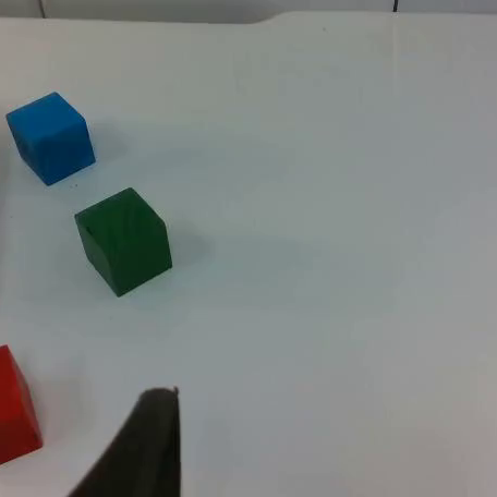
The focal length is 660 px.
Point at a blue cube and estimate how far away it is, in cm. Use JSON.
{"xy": [49, 131], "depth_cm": 54.3}
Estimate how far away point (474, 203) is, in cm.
53.7
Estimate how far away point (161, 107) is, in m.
0.642
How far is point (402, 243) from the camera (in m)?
0.513
